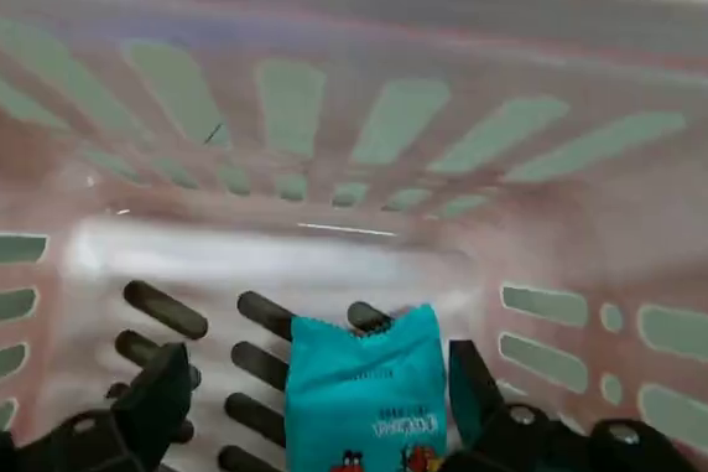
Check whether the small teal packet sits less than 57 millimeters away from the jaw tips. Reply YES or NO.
YES
